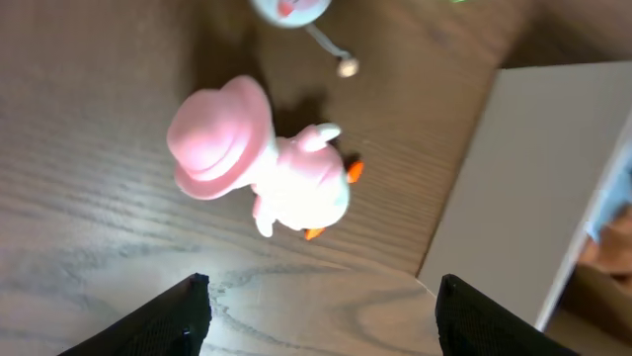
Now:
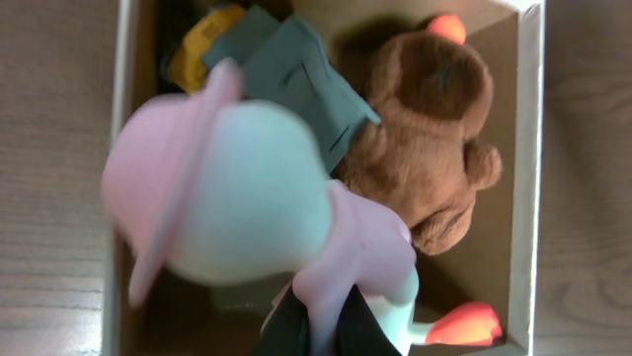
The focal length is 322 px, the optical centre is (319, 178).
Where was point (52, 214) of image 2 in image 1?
[394, 205]
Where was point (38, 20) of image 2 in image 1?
[428, 74]
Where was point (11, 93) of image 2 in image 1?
[400, 122]
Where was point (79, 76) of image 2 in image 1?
[435, 116]
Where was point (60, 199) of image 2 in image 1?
[400, 196]
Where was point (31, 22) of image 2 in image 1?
[425, 74]
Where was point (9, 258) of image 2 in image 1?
[367, 228]
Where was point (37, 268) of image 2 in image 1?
[376, 237]
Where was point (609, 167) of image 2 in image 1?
out of view
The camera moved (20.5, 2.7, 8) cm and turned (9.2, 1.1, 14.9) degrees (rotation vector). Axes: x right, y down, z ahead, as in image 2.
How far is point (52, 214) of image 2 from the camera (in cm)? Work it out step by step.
Same point in image 1: (394, 205)
Lens distortion: small
With the camera's turn undone = (394, 205) rotated by (-9.2, -1.1, -14.9) degrees = (400, 237)
Shift in x = 400 - 52 = 348 px
Pixels from centre = 400 - 319 = 81 px
Depth = (focal length * move right - pixels from centre * move ahead) / shift = (322 * 20.5 - 81 * 8) / 348 = (6601 - 648) / 348 = 5953 / 348 = 17.1 cm
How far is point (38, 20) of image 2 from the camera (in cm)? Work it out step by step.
Same point in image 1: (428, 74)
Lens distortion: small
With the camera's turn undone = (428, 74) rotated by (-9.2, -1.1, -14.9) degrees = (394, 106)
Shift in x = 394 - 38 = 356 px
Pixels from centre = 394 - 319 = 75 px
Depth = (focal length * move right - pixels from centre * move ahead) / shift = (322 * 20.5 - 75 * 8) / 356 = (6601 - 600) / 356 = 6001 / 356 = 16.9 cm
